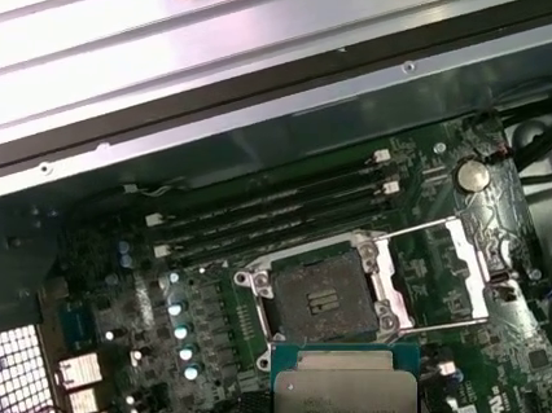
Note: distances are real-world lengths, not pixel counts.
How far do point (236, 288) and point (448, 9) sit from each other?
0.240 meters

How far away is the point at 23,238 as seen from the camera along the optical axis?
0.268 meters

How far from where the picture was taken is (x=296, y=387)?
0.151m

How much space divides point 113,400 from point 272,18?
27.6 cm

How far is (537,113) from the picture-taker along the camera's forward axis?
0.337 meters

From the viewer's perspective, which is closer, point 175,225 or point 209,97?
point 209,97

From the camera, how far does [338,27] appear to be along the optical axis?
359 mm

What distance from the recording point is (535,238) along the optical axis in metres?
0.313

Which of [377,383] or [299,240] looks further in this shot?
[299,240]

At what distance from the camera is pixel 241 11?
36.7 cm

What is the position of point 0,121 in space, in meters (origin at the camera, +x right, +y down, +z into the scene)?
(-0.193, -0.060, 0.375)

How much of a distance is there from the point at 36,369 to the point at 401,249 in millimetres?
225

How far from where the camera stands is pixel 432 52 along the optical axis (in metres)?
0.183

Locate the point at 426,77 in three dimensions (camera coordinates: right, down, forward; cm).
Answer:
(5.5, -4.7, 18.5)

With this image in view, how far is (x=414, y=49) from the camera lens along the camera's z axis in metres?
0.183

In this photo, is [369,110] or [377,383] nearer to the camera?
[377,383]

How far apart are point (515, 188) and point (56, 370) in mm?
303

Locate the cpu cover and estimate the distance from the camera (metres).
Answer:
(442,271), 0.321 metres
